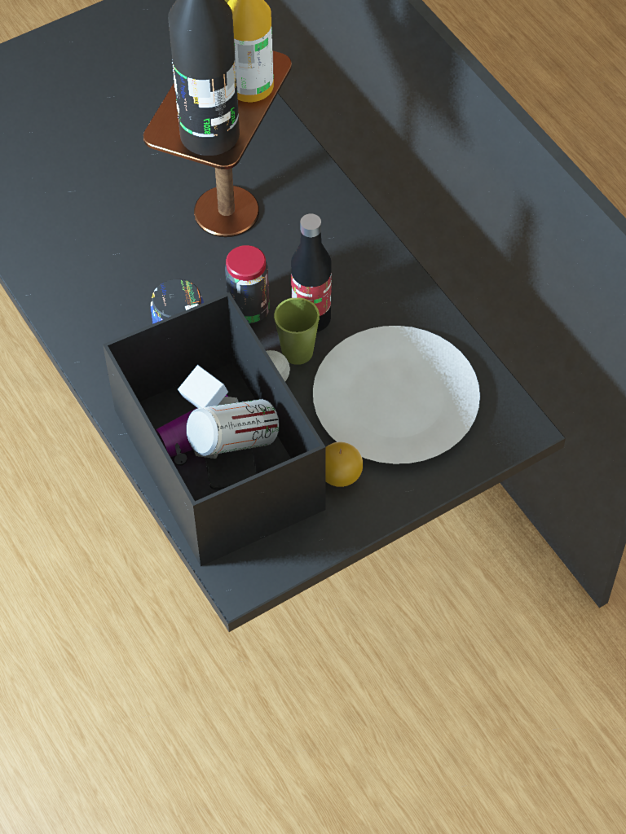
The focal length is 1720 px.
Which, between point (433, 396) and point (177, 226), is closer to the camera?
point (433, 396)

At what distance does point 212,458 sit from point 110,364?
19.9 centimetres

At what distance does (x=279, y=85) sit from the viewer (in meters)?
2.60

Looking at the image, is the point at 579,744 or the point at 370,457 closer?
the point at 370,457

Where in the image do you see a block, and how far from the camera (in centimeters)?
(202, 388), 243.1 centimeters

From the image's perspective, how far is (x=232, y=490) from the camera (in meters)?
2.32

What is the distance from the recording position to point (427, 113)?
9.460ft

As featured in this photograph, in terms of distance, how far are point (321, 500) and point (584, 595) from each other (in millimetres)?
928

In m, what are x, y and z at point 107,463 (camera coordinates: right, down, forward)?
(-0.404, 0.092, 3.385)

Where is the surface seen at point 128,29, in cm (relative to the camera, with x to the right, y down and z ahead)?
(-32.5, -68.2, 303.2)

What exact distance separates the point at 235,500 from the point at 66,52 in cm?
104.7

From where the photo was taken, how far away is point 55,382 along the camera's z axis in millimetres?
3493

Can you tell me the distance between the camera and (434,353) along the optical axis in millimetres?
2631

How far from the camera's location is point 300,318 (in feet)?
8.59

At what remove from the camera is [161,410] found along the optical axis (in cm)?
258.7

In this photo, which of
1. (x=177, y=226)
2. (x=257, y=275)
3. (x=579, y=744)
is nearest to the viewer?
(x=257, y=275)

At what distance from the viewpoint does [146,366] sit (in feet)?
8.31

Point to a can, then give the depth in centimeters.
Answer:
(232,427), 237.3 centimeters

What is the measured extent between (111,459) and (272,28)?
2.931 ft
